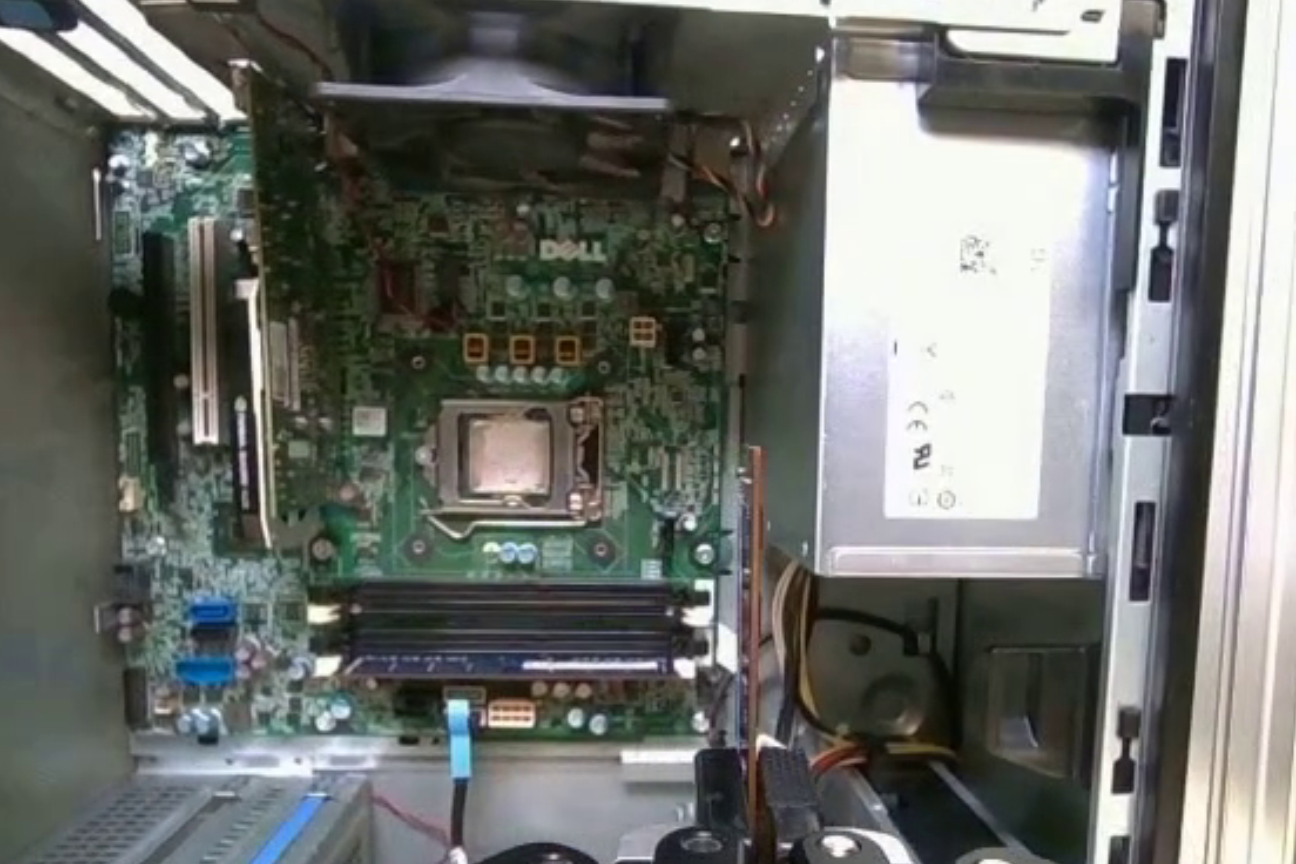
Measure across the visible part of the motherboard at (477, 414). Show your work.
True size ≈ 24.6 cm
Endpoints: (118, 414), (726, 414)
Apparent size = 726 − 118 = 608 px
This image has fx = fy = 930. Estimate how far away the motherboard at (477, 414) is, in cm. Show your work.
Depth = focal length × true size ÷ apparent size = 930 × 24.6 ÷ 608 = 37.6 cm
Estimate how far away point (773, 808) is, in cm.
14.1
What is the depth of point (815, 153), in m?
0.25
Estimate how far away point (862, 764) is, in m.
0.36
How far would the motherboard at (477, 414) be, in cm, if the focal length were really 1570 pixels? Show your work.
Depth = focal length × true size ÷ apparent size = 1570 × 24.6 ÷ 608 = 63.5 cm
